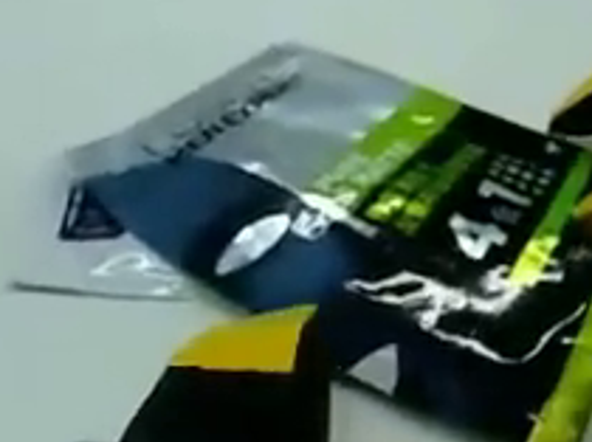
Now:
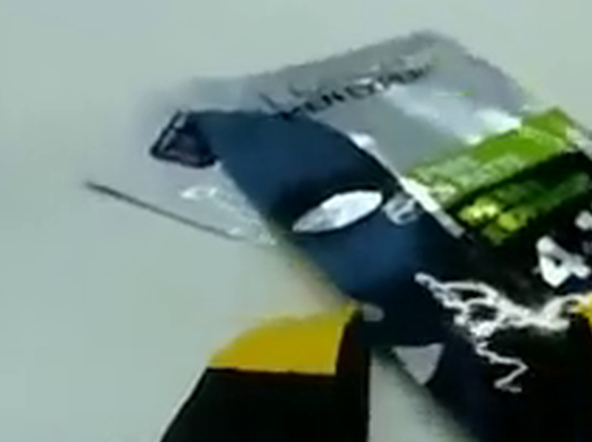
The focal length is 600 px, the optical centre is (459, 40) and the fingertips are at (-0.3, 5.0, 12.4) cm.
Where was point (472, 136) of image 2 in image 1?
[355, 133]
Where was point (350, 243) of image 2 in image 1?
[272, 271]
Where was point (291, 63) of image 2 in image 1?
[163, 106]
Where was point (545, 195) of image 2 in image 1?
[441, 174]
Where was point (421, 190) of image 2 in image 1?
[325, 201]
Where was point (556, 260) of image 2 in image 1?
[473, 234]
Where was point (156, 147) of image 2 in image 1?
[64, 229]
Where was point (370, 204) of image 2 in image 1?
[280, 227]
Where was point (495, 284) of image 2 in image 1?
[423, 272]
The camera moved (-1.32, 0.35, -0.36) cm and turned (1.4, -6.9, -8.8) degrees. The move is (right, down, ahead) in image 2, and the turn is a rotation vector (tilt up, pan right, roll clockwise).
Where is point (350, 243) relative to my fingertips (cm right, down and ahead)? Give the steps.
Same point in image 1: (272, 271)
Lens distortion: too large to triangulate
Estimated depth ≈ 13.9 cm
Right of the camera ≈ -2.6 cm
Down from the camera ≈ 5.0 cm
Offset = (right, down, depth) − fingertips = (-2.6, 5.0, 13.9) − (-0.3, 5.0, 12.4) = (-2.3, 0.0, 1.5) cm
Is that point where the fingertips would close? maybe
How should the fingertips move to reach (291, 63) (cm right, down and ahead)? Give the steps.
Same point in image 1: (163, 106)
Lens distortion: too large to triangulate
Estimated depth ≈ 21.3 cm
Right of the camera = (x − centre x) × depth / focal length = (291 − 459) × 21.3 / 600 = -6.0 cm
Down from the camera = (y − centre y) × depth / focal length = (63 − 40) × 21.3 / 600 = 0.8 cm
Offset = (right, down, depth) − fingertips = (-6.0, 0.8, 21.3) − (-0.3, 5.0, 12.4) = (-5.7, -4.2, 8.9) cm
Is that point where the fingertips would close? no
